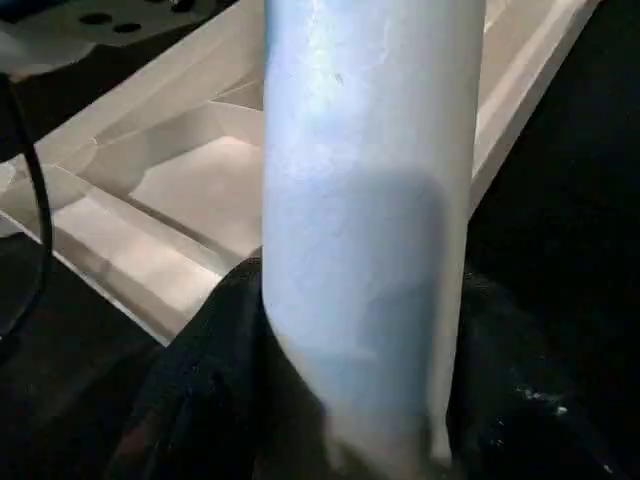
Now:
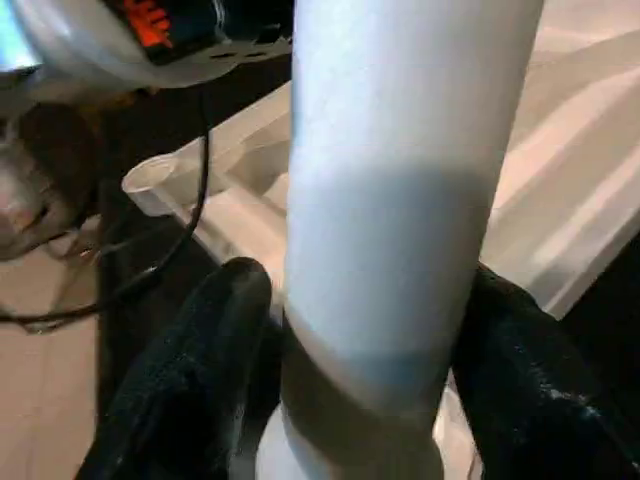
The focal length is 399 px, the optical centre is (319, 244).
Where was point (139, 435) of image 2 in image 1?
on the gripper
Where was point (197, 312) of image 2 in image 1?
on the gripper
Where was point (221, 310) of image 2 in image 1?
on the gripper
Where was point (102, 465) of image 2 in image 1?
on the gripper
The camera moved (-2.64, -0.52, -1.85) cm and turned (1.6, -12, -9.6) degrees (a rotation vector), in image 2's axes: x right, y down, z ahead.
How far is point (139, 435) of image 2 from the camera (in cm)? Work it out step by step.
In image 1: it moves with the camera, so can't triangulate
Estimated depth ≈ 5.6 cm
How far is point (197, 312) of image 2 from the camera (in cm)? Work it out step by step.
In image 1: it moves with the camera, so can't triangulate
Estimated depth ≈ 7.7 cm
